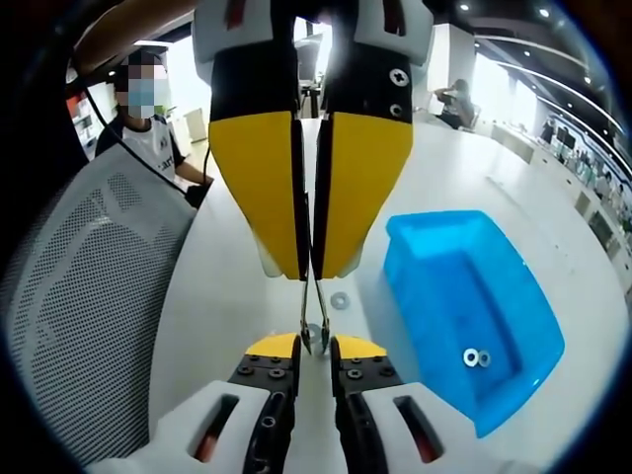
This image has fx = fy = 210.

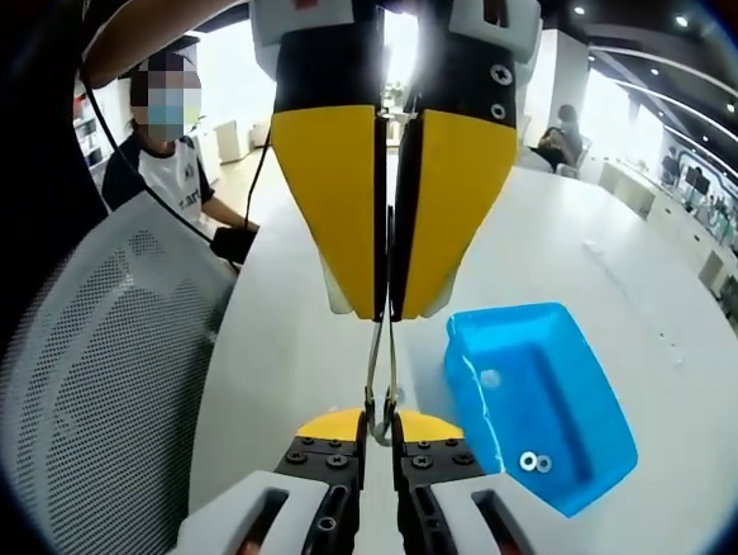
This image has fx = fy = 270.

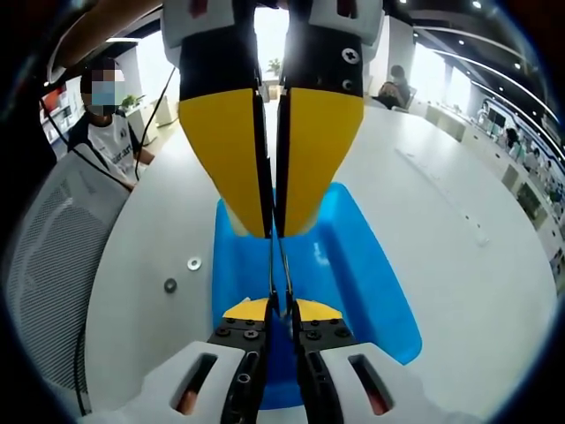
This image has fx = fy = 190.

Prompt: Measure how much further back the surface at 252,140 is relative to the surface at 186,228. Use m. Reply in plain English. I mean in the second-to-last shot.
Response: Around 3.494 metres deeper.

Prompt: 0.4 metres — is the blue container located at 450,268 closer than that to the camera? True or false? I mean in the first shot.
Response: True.

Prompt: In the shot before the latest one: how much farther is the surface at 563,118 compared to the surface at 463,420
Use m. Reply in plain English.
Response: Something like 1.395 metres.

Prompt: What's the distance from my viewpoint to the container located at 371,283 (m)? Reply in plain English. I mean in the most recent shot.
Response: About 0.130 metres.

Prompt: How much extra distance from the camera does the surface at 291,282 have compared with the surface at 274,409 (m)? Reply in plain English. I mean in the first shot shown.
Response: The gap is 0.131 metres.

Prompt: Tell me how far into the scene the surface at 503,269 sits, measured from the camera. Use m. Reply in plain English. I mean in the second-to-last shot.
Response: About 0.319 metres.

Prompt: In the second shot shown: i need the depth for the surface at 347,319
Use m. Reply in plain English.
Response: The surface at 347,319 sits about 0.258 metres away.

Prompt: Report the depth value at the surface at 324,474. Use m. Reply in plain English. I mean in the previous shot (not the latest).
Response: Depth: 0.059 metres.

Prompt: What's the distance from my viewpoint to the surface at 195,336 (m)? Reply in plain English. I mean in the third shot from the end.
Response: Somewhere near 0.138 metres.

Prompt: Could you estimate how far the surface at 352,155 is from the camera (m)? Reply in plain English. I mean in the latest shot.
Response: Roughly 0.327 metres from the viewpoint.

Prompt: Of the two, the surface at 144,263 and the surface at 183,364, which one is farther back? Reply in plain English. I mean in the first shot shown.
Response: The more distant is the surface at 144,263.

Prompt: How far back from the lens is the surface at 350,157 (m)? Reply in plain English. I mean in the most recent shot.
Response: Approximately 0.321 metres.

